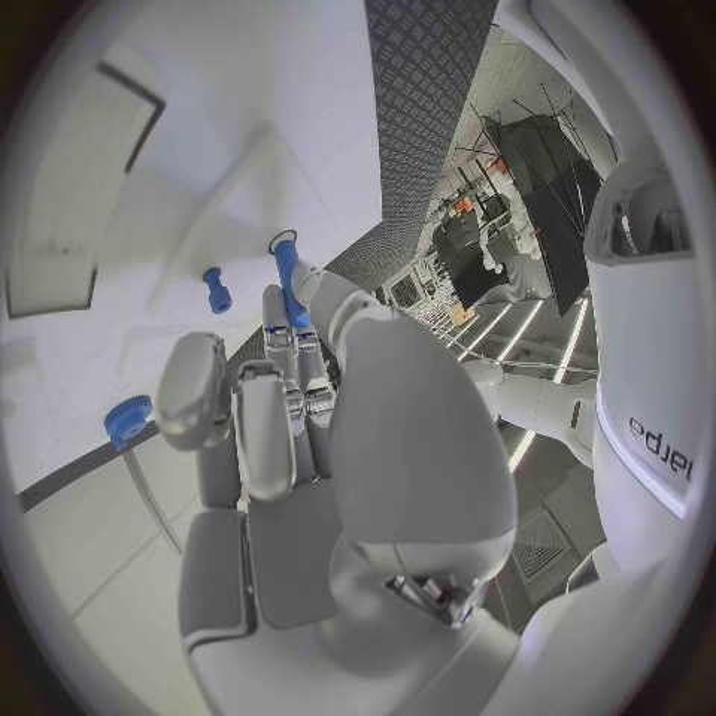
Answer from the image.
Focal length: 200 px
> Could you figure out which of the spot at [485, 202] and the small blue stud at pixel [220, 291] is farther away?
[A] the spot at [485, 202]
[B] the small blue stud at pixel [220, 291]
[A] the spot at [485, 202]
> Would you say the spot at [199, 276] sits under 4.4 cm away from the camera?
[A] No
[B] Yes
[A] No
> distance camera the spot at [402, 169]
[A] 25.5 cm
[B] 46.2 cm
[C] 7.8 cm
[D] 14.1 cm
[D] 14.1 cm
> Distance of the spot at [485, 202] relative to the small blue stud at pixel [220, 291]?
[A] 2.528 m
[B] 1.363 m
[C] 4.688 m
[A] 2.528 m
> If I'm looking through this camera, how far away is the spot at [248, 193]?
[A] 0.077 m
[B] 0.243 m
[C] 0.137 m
[A] 0.077 m
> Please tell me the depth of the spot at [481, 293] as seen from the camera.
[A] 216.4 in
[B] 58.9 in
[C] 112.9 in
[C] 112.9 in
